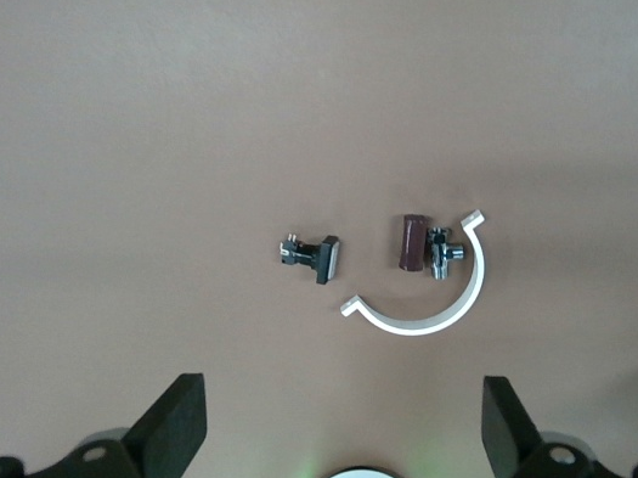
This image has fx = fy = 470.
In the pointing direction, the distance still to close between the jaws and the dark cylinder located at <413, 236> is 14 inches.
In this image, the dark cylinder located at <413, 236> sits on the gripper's right.
